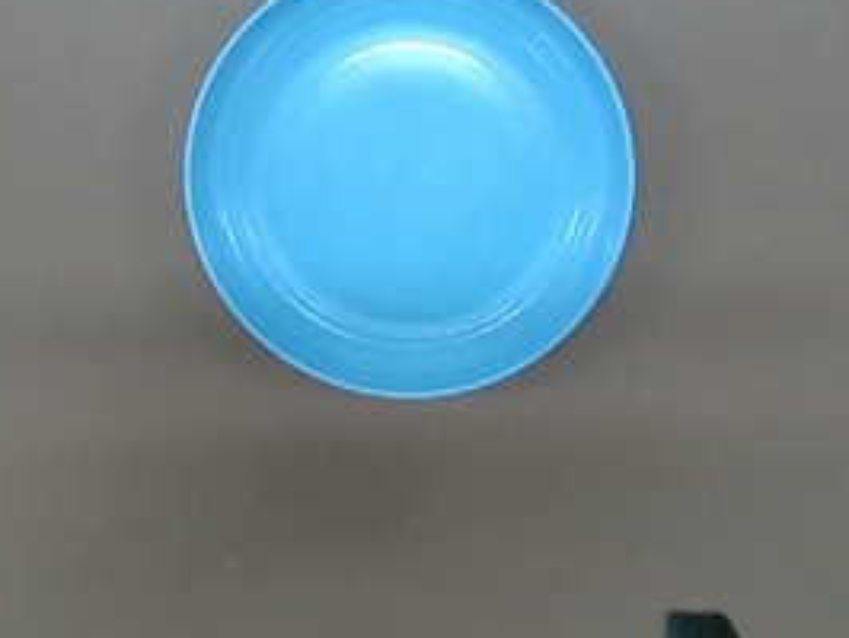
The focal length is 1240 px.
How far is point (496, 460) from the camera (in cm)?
58.5
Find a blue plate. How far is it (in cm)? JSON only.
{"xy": [413, 180], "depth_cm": 56.4}
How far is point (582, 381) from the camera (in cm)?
57.9
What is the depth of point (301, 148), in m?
0.564
